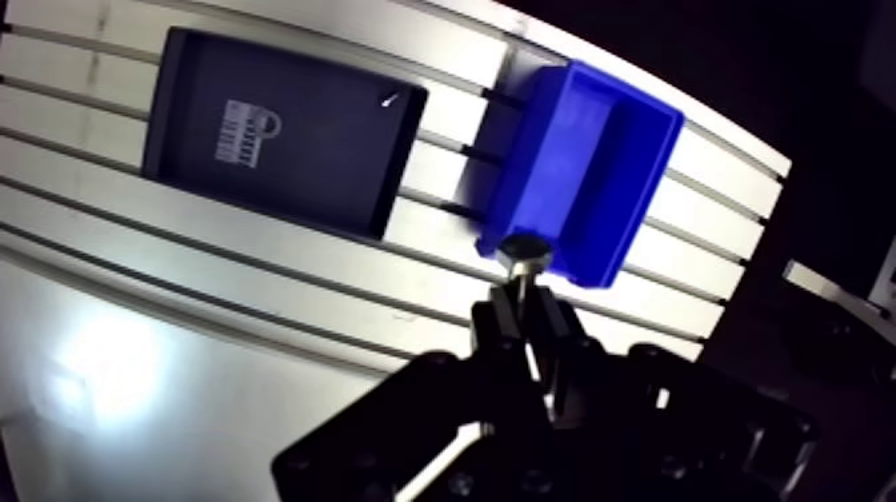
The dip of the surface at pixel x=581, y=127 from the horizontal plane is 1 deg.
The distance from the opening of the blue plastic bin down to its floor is 7.3 cm.
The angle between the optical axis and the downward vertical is 21 deg.
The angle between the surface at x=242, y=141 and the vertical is 88 deg.
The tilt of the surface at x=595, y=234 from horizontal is 83 deg.
